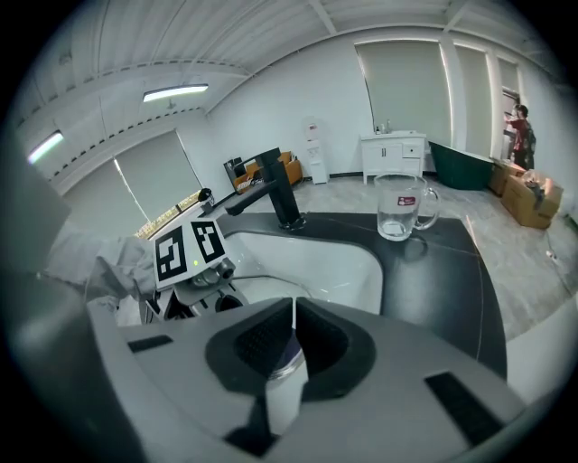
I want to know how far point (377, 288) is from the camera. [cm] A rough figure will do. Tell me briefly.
Looking through the camera, point (377, 288) is about 18 centimeters away.
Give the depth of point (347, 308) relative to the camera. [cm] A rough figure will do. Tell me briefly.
In camera coordinates, point (347, 308) has a depth of 8 centimeters.
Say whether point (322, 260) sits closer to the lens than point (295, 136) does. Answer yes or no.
yes
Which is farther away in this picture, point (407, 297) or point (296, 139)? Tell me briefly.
Given point (407, 297) and point (296, 139), the farther one from the lens is point (296, 139).
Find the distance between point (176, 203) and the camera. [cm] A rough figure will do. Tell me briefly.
The z-distance from the camera to point (176, 203) is 281 centimeters.
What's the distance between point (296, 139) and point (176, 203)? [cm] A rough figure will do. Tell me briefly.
A string stretched from point (296, 139) to point (176, 203) would measure 332 centimeters.
